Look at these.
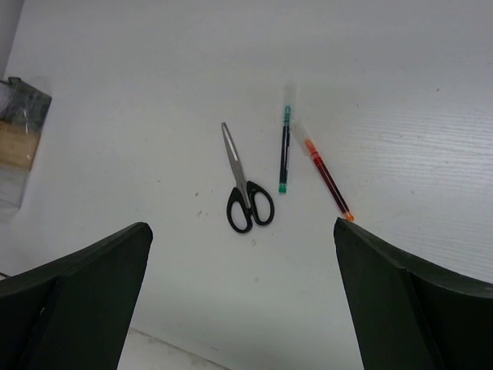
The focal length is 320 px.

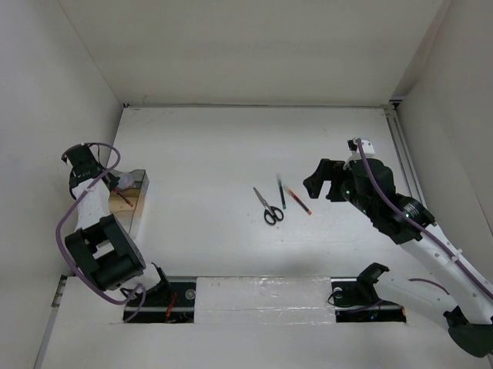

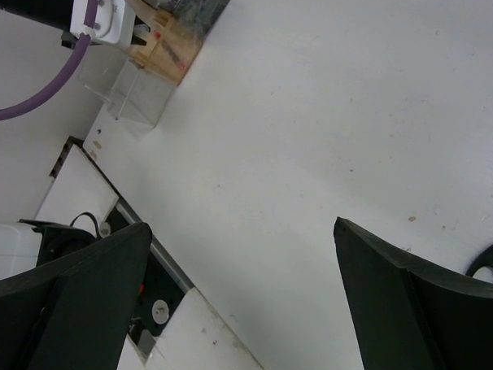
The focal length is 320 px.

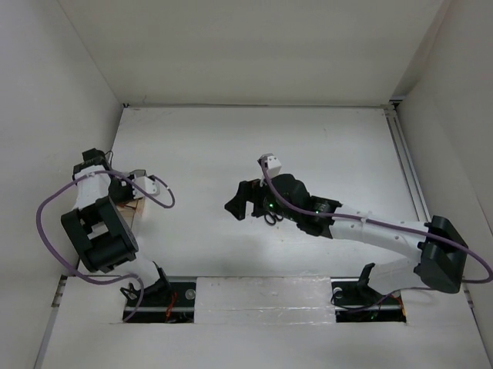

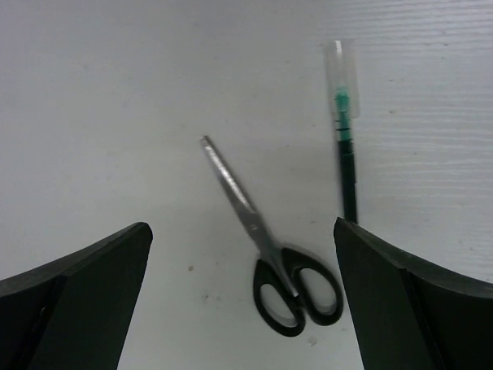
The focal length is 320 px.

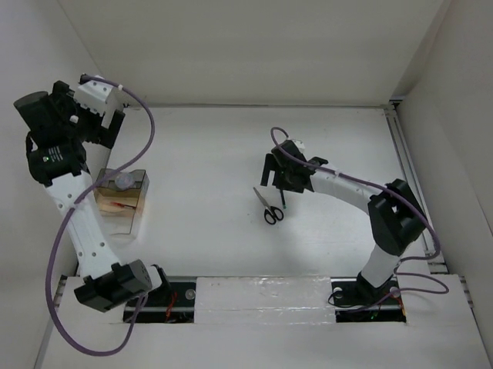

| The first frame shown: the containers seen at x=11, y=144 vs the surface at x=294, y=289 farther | containers seen at x=11, y=144 |
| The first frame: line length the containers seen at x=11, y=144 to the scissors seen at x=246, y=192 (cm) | 44.4 |
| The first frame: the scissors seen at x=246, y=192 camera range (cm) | 41.6 |
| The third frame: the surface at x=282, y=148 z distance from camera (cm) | 35.7 |
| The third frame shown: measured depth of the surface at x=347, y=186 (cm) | 30.8 |
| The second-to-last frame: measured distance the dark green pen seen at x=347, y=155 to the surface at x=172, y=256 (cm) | 15.8 |
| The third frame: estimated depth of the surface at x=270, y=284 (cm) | 33.6 |
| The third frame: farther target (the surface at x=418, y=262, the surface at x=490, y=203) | surface at x=490, y=203 |
